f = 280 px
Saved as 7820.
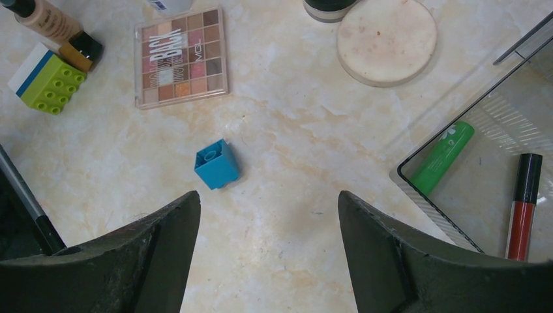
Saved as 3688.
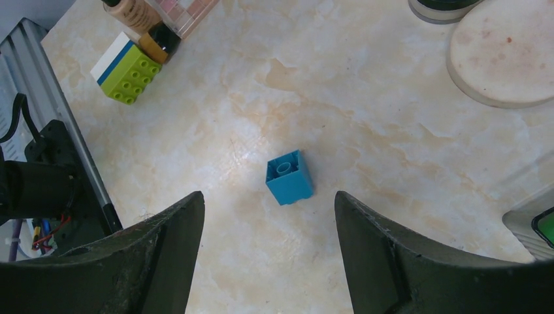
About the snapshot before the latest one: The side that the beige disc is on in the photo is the right.
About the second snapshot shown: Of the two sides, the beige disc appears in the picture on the right.
